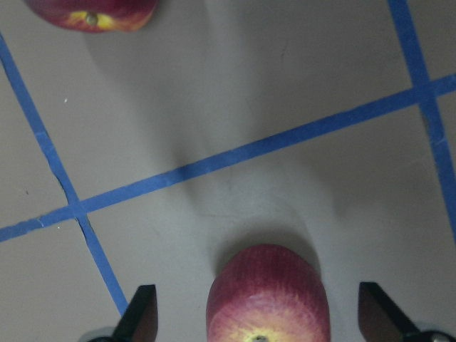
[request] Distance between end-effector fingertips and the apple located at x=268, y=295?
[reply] About 0.6 centimeters.
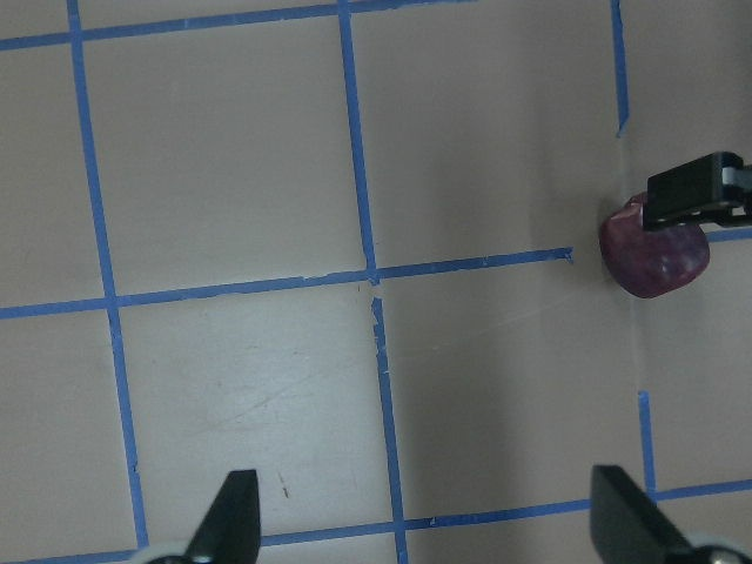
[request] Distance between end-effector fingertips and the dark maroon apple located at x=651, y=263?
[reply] About 35.9 centimeters.
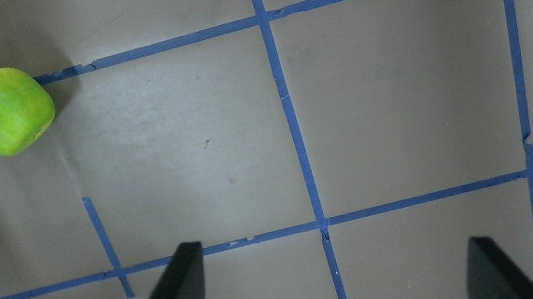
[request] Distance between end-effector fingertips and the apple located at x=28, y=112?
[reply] About 35.0 centimeters.
